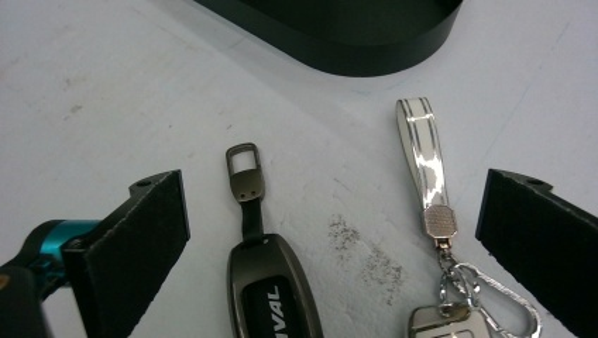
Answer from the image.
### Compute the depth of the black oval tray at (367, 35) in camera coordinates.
24 centimeters

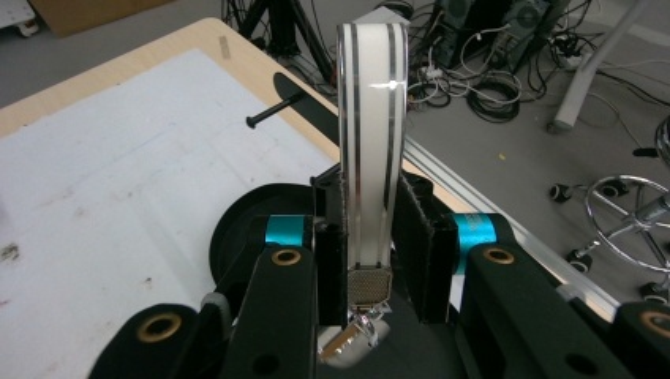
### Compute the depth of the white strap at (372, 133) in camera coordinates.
9 centimeters

